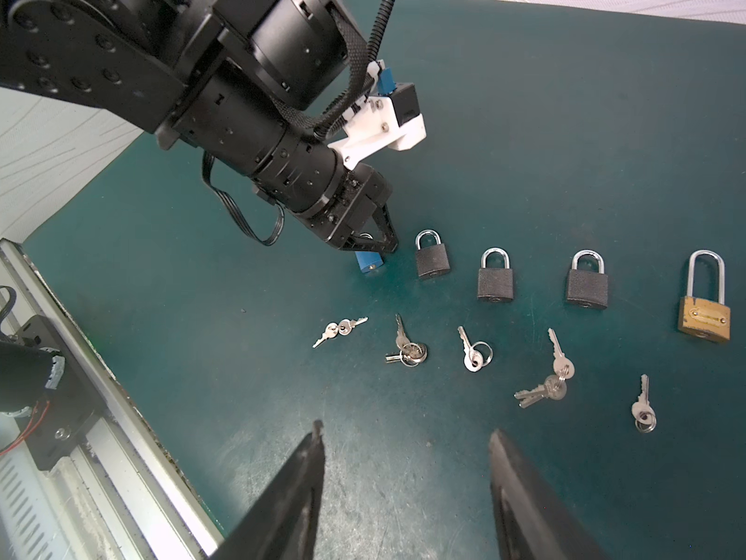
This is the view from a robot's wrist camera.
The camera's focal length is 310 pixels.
Question: How far left or right of the fingertips is the brass padlock at column 703, row 317?
Answer: 0.23m right

Question: How far do I need to slide sideways to line up with the blue padlock at column 368, row 264?
Answer: 0.04m left

Question: What distance is the brass padlock at column 703, row 317 from the camera at?
Answer: 0.24m

